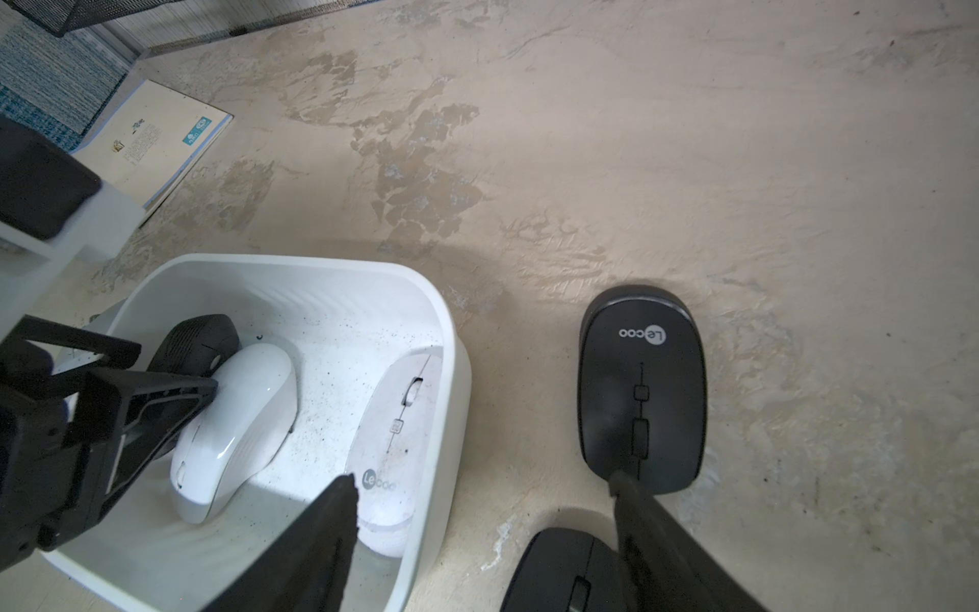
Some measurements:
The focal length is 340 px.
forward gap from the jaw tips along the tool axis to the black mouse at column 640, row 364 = 75 mm
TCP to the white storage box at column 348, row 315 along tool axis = 160 mm
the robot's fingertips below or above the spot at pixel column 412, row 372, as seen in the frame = Below
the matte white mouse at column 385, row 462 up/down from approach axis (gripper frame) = Down 63 mm
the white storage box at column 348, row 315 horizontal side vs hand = Left
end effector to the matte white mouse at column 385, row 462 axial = 64 mm
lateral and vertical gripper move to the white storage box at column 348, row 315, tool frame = Left 102 mm and down 33 mm
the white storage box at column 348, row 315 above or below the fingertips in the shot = Above
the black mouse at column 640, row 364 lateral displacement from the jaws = Right 75 mm
